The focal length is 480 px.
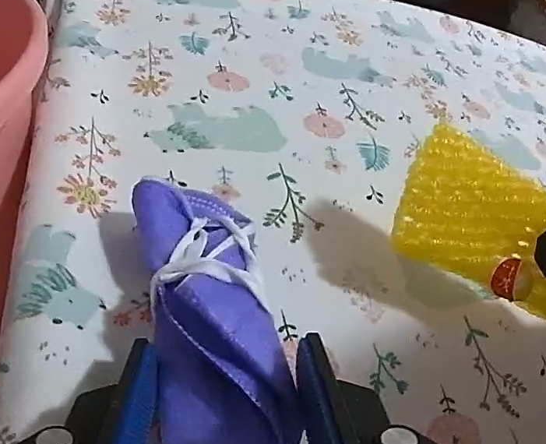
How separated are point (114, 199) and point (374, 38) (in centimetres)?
26.3

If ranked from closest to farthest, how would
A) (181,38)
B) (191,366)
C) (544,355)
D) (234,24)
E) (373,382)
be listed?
1. (191,366)
2. (373,382)
3. (544,355)
4. (181,38)
5. (234,24)

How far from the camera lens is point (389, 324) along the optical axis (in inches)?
6.56

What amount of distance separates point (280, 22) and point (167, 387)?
0.942 ft

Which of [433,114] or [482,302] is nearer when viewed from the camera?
[482,302]

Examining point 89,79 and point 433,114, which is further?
point 433,114

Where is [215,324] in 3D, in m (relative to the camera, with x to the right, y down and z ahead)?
(-0.014, 0.025, 0.113)

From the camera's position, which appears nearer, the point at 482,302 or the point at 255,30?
the point at 482,302

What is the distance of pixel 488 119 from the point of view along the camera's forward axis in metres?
0.311

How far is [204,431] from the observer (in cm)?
10.6

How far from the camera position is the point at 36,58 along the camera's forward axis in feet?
0.545

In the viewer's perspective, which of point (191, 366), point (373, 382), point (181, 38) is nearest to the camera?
point (191, 366)

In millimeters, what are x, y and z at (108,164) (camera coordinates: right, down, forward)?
(-67, -24, 187)

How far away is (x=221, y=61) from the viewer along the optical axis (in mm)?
270

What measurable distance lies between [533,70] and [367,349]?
416mm

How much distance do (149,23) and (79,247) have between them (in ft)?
0.628

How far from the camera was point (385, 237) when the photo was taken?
0.653ft

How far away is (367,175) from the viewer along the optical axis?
8.93 inches

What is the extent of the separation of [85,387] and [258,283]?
0.056 meters

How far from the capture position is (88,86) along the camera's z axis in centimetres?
21.2

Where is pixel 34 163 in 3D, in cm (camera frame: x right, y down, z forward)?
(-9.2, -2.3, 16.9)

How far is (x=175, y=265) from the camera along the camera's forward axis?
0.125m

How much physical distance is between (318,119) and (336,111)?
1.6 centimetres
